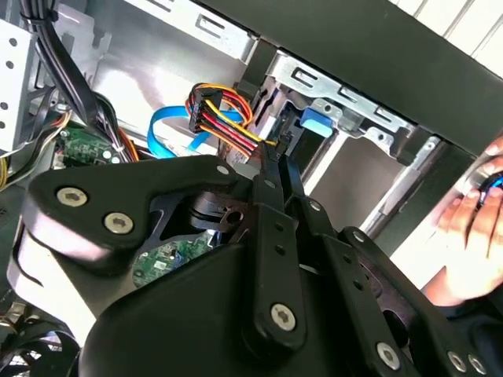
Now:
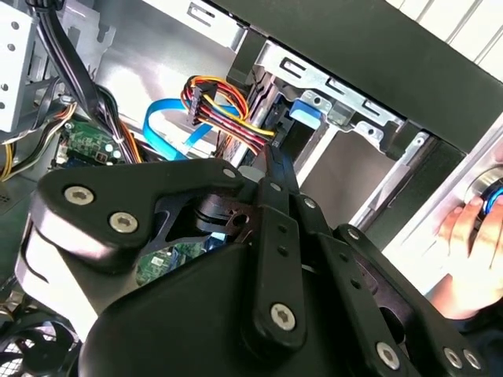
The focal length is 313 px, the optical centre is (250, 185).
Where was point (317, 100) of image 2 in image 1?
[327, 107]
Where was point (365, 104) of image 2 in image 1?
[376, 112]
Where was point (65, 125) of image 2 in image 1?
[61, 133]
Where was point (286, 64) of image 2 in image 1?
[297, 74]
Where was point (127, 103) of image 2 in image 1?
[124, 107]
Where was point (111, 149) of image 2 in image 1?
[109, 156]
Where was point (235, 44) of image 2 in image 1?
[245, 55]
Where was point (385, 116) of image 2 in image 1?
[397, 122]
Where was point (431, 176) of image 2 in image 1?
[442, 180]
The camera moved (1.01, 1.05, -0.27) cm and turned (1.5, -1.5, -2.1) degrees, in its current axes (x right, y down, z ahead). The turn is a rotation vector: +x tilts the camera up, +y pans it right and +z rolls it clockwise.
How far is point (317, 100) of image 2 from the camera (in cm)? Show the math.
In image 1: (327, 107)
Lens distortion: small
Without the rotation = (327, 107) rotated by (-1.5, 1.5, 2.1) degrees = (338, 118)
Parallax in x = 338 - 317 = 21 px
Pixels from centre = 338 - 250 = 88 px
Depth = (focal length * move right - pixels from centre * move ahead) / parallax = (313 * 1.01 - 88 * (-0.27)) / 21 = (316.13 - (-23.76)) / 21 = 339.89 / 21 = 16.2 cm
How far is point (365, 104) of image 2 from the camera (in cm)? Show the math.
In image 1: (376, 112)
Lens distortion: small
Without the rotation = (376, 112) rotated by (-1.5, 1.5, 2.1) degrees = (387, 125)
Parallax in x = 387 - 365 = 22 px
Pixels from centre = 387 - 250 = 137 px
Depth = (focal length * move right - pixels from centre * move ahead) / parallax = (313 * 1.01 - 137 * (-0.27)) / 22 = (316.13 - (-36.99)) / 22 = 353.12 / 22 = 16.1 cm
